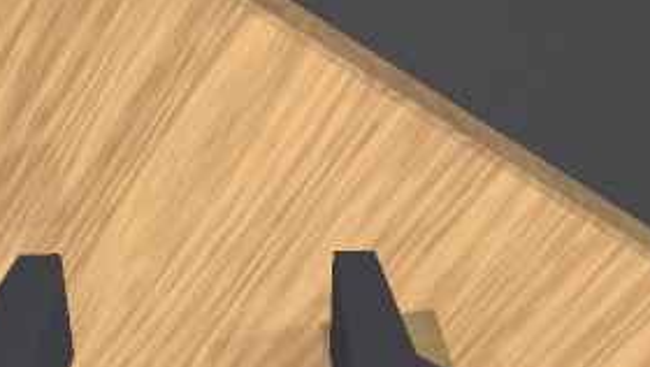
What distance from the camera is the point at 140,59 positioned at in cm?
17.1

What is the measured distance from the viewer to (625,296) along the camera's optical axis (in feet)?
0.690

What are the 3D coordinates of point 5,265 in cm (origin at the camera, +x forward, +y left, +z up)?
(19.4, 8.3, -2.1)

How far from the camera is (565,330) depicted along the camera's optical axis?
0.215 meters

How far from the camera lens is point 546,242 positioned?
201 mm

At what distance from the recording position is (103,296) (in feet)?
0.656

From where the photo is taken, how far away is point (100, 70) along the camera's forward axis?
0.562ft

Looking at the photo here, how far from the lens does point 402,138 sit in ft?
0.606

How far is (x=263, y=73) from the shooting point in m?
0.174

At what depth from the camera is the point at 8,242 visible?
191 mm
